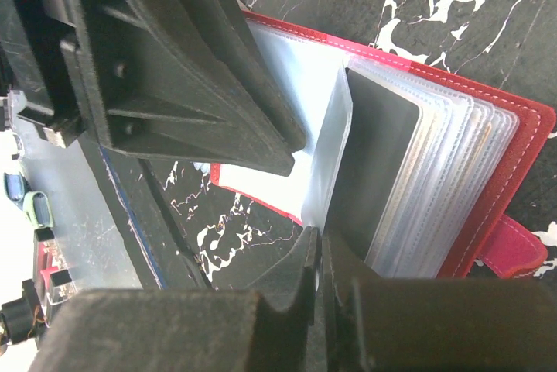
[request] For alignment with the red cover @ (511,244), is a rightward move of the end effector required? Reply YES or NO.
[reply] YES
